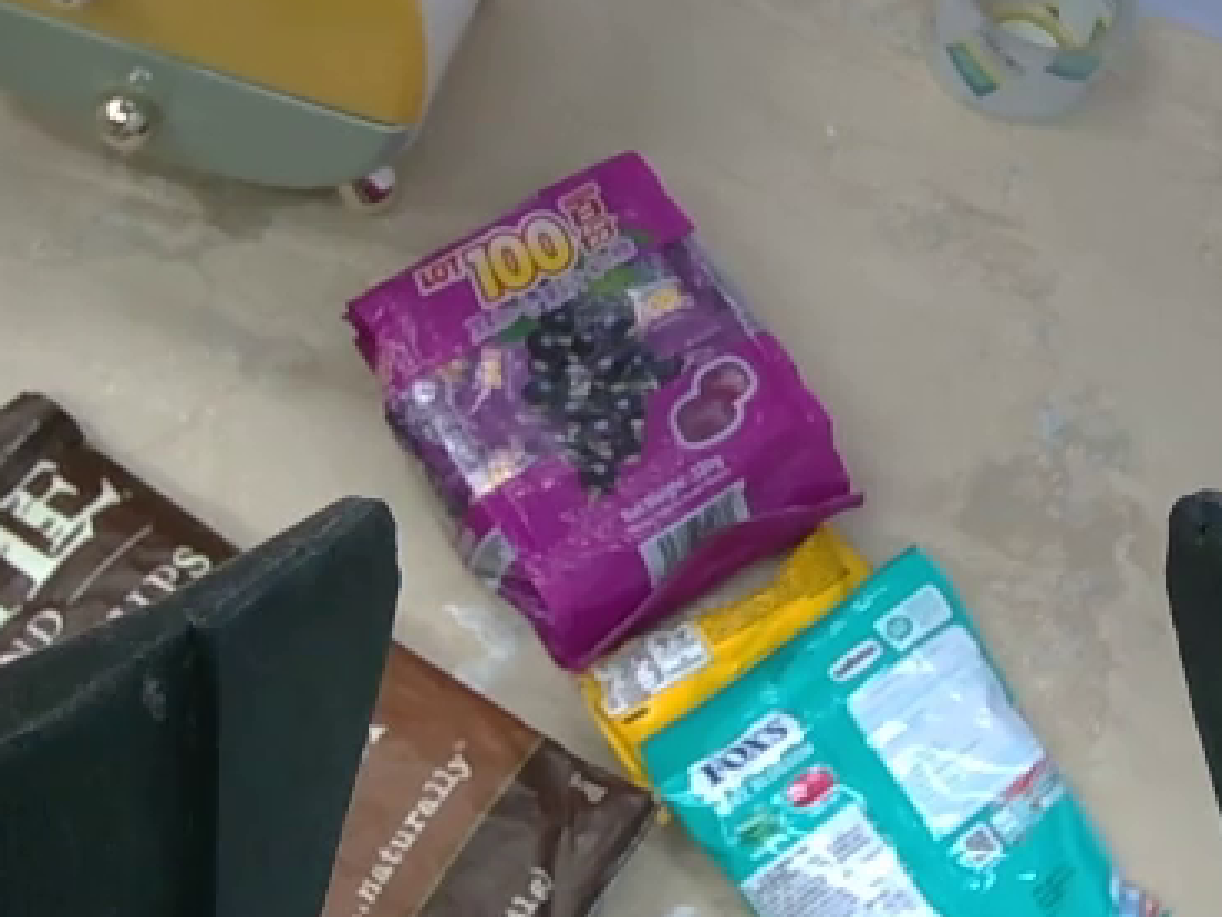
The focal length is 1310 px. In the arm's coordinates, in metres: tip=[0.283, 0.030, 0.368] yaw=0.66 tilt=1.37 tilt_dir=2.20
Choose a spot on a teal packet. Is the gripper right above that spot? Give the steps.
Teal packet: pixel (874, 792)
Where the gripper would land: (626, 860)
Offset right in the image ≈ 0.087 m
Offset up in the image ≈ 0.026 m
Image right, in the arm's axes = (cos(yaw), sin(yaw)) = (cos(0.66), sin(0.66)) = (0.790, 0.613)
Image up, in the arm's axes = (-sin(yaw), cos(yaw)) = (-0.613, 0.790)
Move = offset right × image right + offset up × image up = 0.087 × (0.790, 0.613) + 0.026 × (-0.613, 0.790) = (0.053, 0.074) m
Goal = tip + move = (0.283, 0.030) + (0.053, 0.074) = (0.336, 0.104) m
Distance to move = √(0.053² + 0.074²) = 0.091 m
Lined up (within 0.02 m)? 0.091 ≥ 0.02, so no
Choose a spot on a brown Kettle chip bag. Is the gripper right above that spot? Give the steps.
Brown Kettle chip bag: pixel (483, 845)
Where the gripper would land: (626, 860)
Offset right in the image ≈ -0.046 m
Offset up in the image ≈ 0.001 m
Image right, in the arm's axes = (cos(yaw), sin(yaw)) = (cos(0.66), sin(0.66)) = (0.790, 0.613)
Image up, in the arm's axes = (-sin(yaw), cos(yaw)) = (-0.613, 0.790)
Move = offset right × image right + offset up × image up = -0.046 × (0.790, 0.613) + 0.001 × (-0.613, 0.790) = (-0.037, -0.027) m
Goal = tip + move = (0.283, 0.030) + (-0.037, -0.027) = (0.246, 0.003) m
Distance to move = √((-0.037)² + (-0.027)²) = 0.046 m
Lined up (within 0.02 m)? 0.046 ≥ 0.02, so no
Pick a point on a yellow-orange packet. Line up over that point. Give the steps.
Yellow-orange packet: pixel (659, 676)
Where the gripper would land: (626, 860)
Offset right in the image ≈ 0.009 m
Offset up in the image ≈ 0.064 m
Image right, in the arm's axes = (cos(yaw), sin(yaw)) = (cos(0.66), sin(0.66)) = (0.790, 0.613)
Image up, in the arm's axes = (-sin(yaw), cos(yaw)) = (-0.613, 0.790)
Move = offset right × image right + offset up × image up = 0.009 × (0.790, 0.613) + 0.064 × (-0.613, 0.790) = (-0.032, 0.056) m
Goal = tip + move = (0.283, 0.030) + (-0.032, 0.056) = (0.251, 0.086) m
Distance to move = √((-0.032)² + 0.056²) = 0.064 m
Lined up to begin with (within 0.02 m)? 0.064 ≥ 0.02, so no
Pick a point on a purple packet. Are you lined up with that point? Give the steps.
Purple packet: pixel (622, 443)
Where the gripper would land: (626, 860)
Offset right in the image ≈ -0.010 m
Offset up in the image ≈ 0.141 m
Image right, in the arm's axes = (cos(yaw), sin(yaw)) = (cos(0.66), sin(0.66)) = (0.790, 0.613)
Image up, in the arm's axes = (-sin(yaw), cos(yaw)) = (-0.613, 0.790)
Move = offset right × image right + offset up × image up = -0.010 × (0.790, 0.613) + 0.141 × (-0.613, 0.790) = (-0.094, 0.105) m
Goal = tip + move = (0.283, 0.030) + (-0.094, 0.105) = (0.189, 0.135) m
Distance to move = √((-0.094)² + 0.105²) = 0.141 m
Lined up (within 0.02 m)? 0.141 ≥ 0.02, so no
